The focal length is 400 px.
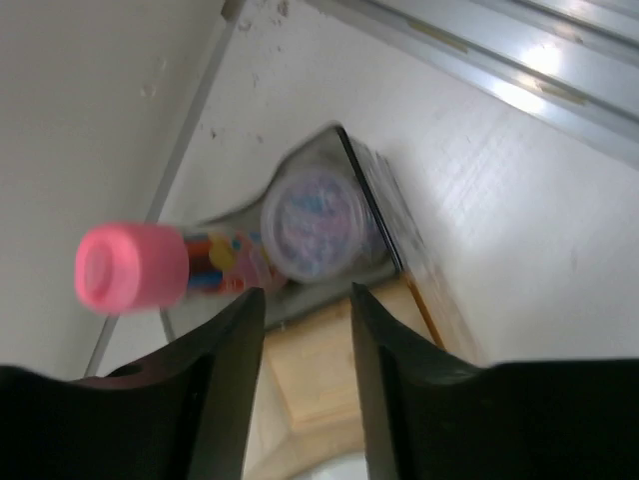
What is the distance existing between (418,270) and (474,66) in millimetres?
125

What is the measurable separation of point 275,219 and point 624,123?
7.22 inches

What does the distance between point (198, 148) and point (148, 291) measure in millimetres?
177

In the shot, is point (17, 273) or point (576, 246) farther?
point (17, 273)

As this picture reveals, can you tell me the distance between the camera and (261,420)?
0.30 m

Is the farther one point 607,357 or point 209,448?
point 607,357

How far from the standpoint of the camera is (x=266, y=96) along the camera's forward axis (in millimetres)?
284

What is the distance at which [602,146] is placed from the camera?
19.5cm

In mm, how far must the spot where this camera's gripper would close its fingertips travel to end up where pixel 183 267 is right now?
73

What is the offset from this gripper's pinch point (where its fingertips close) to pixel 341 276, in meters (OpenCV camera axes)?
(0.015, -0.002, 0.049)

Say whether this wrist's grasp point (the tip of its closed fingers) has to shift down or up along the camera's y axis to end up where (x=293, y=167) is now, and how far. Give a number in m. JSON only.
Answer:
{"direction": "up", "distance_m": 0.060}

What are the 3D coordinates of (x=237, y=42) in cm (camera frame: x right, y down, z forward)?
(-6.3, -15.0, 29.4)

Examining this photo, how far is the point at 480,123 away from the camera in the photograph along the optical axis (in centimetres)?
21.8

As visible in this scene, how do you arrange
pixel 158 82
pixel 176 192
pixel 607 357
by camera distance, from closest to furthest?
1. pixel 607 357
2. pixel 158 82
3. pixel 176 192

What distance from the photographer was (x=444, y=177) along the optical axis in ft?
0.75

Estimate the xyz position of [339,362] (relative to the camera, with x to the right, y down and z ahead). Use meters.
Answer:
(0.013, 0.081, 0.267)

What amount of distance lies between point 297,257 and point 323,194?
0.04 m

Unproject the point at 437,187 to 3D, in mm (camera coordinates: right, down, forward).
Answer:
(68, -32, 231)

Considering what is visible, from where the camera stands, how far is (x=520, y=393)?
0.103 feet

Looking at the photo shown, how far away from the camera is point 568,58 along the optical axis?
0.20 meters

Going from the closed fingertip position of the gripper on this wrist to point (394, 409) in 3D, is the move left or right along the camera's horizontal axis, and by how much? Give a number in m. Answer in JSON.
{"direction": "right", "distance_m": 0.016}

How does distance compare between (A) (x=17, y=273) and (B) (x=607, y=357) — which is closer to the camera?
(B) (x=607, y=357)

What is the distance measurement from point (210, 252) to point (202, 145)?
143 millimetres

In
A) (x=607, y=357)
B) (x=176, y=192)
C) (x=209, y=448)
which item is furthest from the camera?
(x=176, y=192)

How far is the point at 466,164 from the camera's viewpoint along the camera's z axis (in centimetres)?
22.3

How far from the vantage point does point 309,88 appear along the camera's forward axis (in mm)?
267

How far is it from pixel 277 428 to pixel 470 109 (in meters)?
0.26
